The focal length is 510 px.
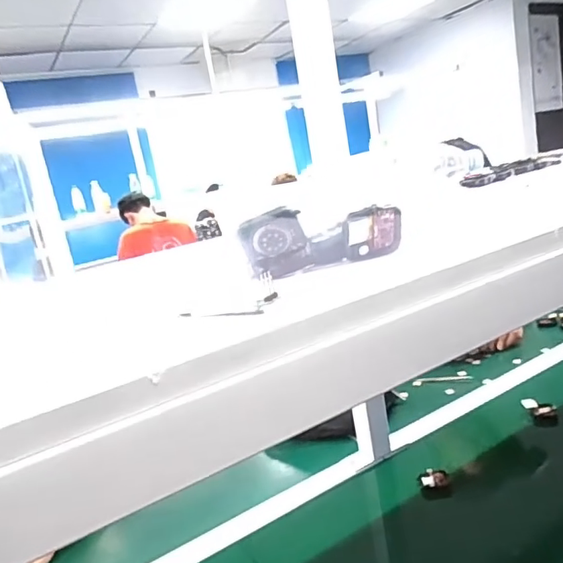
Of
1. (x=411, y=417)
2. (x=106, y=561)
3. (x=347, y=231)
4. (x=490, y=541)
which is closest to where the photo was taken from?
(x=347, y=231)

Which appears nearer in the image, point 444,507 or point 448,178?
point 448,178

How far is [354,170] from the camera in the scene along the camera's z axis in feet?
2.439

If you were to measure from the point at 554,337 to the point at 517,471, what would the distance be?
0.339 m

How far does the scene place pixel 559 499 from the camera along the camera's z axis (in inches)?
46.55

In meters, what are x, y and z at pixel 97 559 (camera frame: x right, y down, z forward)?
(-0.294, 0.444, 0.808)

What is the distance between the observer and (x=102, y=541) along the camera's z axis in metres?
0.821

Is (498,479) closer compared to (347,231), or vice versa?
(347,231)

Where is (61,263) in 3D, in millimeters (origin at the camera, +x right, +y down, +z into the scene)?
(-208, -17, 479)

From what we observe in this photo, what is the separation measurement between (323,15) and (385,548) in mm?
853

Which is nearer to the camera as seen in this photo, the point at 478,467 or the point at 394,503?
the point at 394,503

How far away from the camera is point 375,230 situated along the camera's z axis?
1.154ft

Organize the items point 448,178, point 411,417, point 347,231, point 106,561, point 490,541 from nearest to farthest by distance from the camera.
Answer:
point 347,231 → point 448,178 → point 106,561 → point 411,417 → point 490,541

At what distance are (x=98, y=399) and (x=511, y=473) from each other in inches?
50.34

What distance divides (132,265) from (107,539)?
1.768ft

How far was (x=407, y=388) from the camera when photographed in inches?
41.24

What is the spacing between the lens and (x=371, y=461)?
0.827 metres

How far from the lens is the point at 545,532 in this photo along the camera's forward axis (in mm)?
1167

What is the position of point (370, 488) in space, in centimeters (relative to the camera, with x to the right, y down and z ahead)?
(14.8, 34.4, 84.1)

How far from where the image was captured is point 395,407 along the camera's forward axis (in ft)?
3.305

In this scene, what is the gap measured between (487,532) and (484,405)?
486 mm

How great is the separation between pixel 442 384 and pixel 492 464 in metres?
0.385

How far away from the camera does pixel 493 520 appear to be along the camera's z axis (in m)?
1.222
